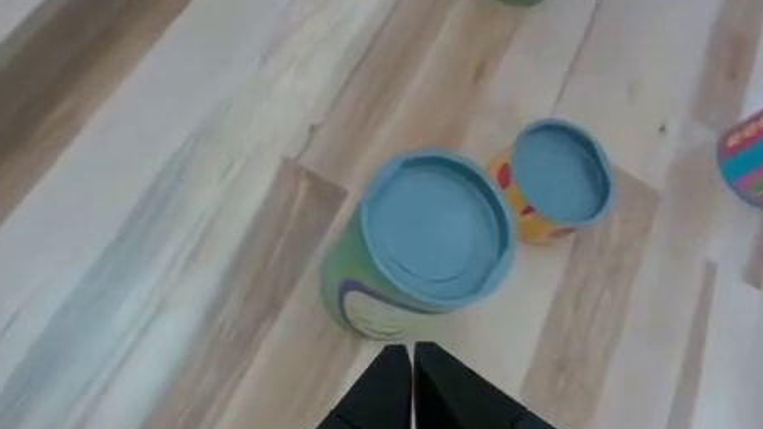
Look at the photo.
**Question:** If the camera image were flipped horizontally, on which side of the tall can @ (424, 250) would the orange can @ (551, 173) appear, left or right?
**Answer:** left

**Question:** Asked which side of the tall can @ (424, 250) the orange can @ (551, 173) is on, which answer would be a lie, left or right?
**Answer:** left

